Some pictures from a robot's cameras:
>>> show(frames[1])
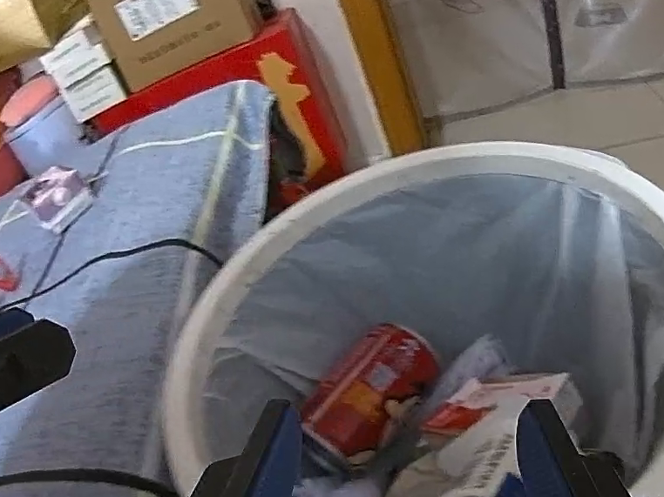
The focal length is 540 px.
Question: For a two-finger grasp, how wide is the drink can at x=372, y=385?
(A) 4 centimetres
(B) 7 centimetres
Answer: A

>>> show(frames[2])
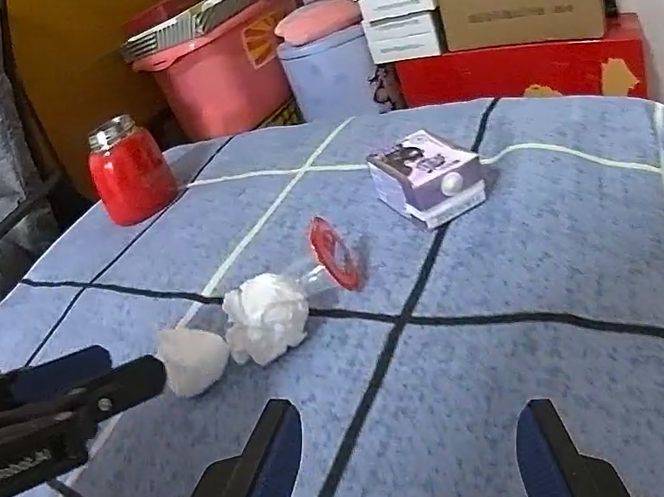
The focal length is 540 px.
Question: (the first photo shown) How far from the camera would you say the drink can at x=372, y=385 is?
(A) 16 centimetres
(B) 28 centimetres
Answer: B

